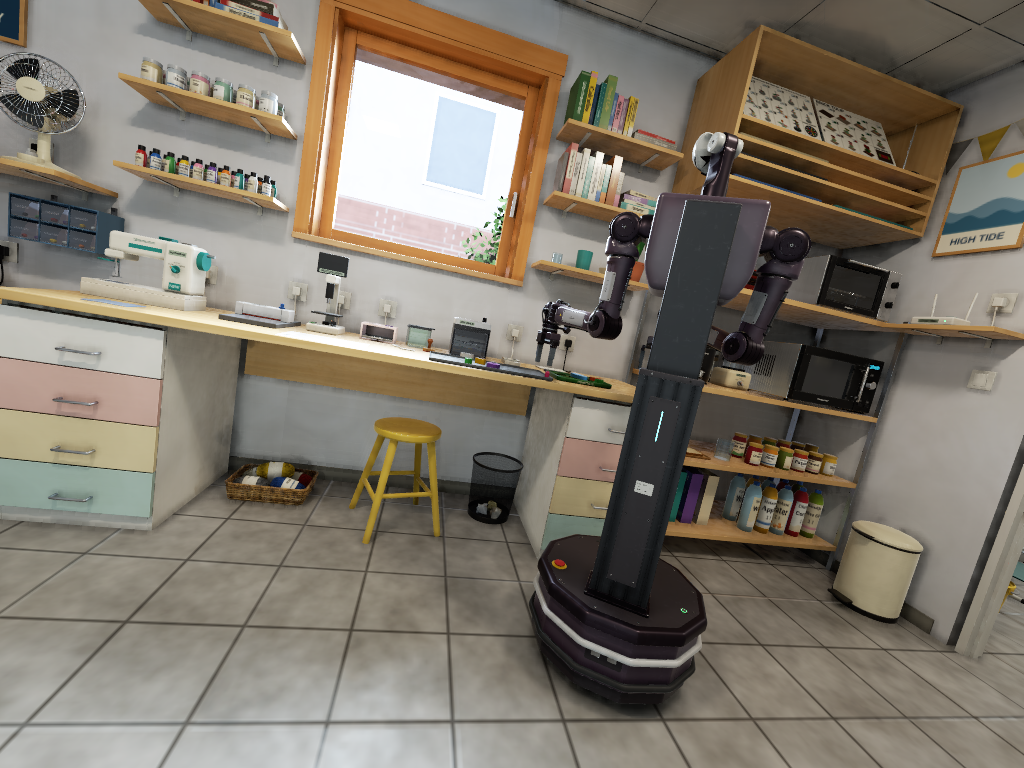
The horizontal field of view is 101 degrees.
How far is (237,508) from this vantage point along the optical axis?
1.768 meters

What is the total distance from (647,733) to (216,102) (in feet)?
8.546

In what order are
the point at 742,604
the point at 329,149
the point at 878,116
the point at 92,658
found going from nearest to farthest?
the point at 92,658, the point at 742,604, the point at 329,149, the point at 878,116

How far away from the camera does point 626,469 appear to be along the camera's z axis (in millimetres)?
1148

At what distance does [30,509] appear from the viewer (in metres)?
1.435

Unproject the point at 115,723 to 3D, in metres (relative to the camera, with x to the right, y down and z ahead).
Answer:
(-0.828, 0.709, 0.879)

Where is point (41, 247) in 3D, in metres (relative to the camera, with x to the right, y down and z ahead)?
(-2.027, -0.588, 1.815)

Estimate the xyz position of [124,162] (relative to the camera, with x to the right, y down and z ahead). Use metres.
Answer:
(-1.522, -0.870, 1.655)

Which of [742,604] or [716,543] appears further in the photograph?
[716,543]

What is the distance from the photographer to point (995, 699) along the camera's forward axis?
1496 millimetres

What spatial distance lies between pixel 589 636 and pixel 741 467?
134.6 cm

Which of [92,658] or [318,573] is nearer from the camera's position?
[92,658]

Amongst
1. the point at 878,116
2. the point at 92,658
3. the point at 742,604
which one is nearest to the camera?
the point at 92,658

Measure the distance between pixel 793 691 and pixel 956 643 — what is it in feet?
3.588

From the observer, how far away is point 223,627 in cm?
116.7

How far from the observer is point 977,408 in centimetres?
180.5

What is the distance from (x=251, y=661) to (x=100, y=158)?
6.969ft

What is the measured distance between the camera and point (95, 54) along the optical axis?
173.8 cm

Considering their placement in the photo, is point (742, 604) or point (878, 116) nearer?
point (742, 604)

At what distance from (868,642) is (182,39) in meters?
3.771

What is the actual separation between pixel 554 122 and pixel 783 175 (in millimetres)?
1110

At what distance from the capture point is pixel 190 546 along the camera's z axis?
147.4 centimetres

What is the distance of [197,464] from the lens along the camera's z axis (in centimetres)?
176.9
